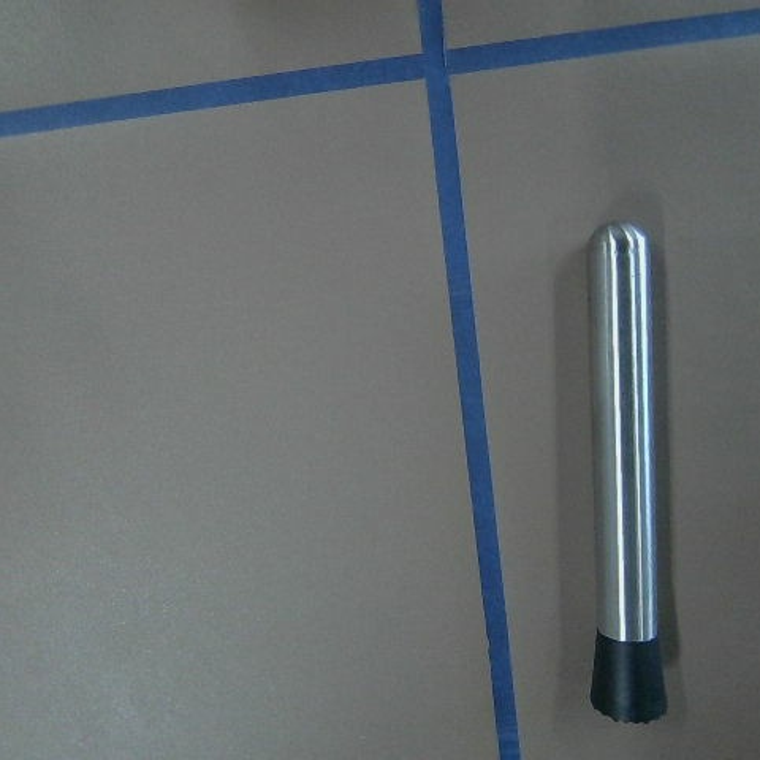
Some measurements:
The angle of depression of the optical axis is 81°.
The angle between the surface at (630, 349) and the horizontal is 3°.
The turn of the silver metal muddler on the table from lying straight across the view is 87°.
